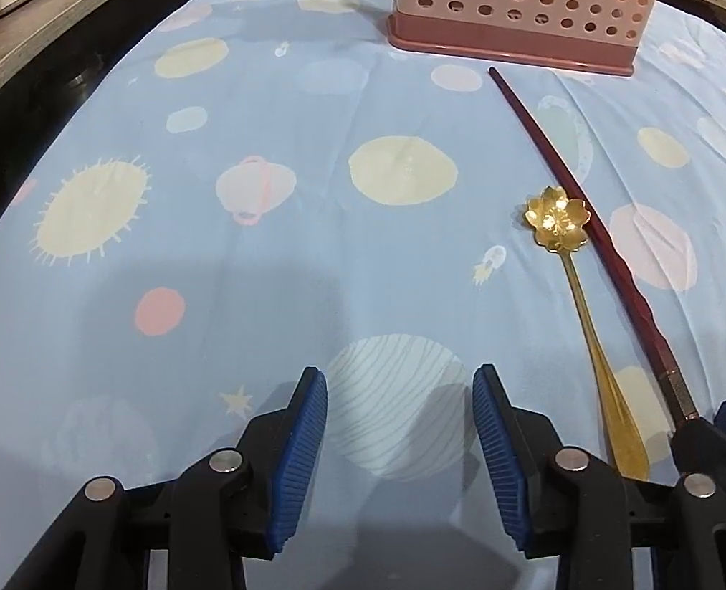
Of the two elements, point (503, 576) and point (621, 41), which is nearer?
point (503, 576)

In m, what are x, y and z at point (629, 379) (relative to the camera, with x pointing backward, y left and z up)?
(-0.127, -0.089, -0.030)

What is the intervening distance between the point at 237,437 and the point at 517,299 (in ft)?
0.336

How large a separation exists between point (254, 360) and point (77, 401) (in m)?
0.067

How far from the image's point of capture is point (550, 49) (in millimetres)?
238

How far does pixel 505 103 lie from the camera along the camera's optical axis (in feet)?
0.701

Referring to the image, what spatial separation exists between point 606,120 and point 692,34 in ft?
1.142

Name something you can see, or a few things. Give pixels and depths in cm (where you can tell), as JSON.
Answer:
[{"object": "gold flower-headed spoon", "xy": [576, 290], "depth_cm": 14.8}, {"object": "blue dotted tablecloth", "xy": [182, 239], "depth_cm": 16.3}, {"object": "dark red chopstick", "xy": [611, 257], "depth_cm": 15.3}, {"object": "wooden counter", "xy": [3, 31]}]

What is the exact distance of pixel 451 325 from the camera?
14.2 cm

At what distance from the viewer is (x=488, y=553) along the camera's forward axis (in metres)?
0.102

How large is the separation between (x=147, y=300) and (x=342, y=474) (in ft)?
0.302

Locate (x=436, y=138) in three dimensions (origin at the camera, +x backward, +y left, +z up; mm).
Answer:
(-196, -34, 73)

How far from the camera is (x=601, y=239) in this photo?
15.8 cm

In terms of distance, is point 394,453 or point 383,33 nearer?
point 394,453

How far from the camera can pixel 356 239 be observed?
6.37 inches

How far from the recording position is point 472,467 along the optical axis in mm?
116

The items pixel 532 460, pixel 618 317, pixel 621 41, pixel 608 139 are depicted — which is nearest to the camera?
pixel 532 460

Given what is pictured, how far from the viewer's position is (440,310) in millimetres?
145
